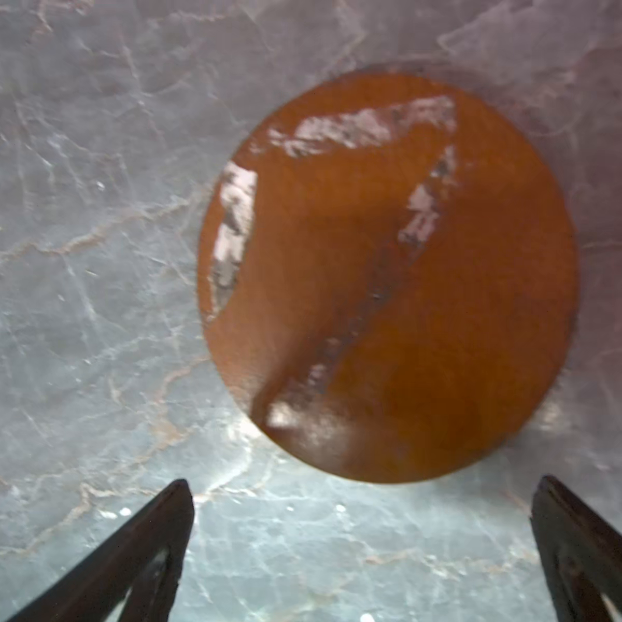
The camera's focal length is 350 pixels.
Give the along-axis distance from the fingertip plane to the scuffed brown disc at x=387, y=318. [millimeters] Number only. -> 27
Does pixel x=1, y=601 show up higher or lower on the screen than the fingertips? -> Lower
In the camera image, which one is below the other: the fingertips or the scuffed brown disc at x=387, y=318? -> The fingertips
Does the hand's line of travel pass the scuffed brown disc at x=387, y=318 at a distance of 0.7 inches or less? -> No
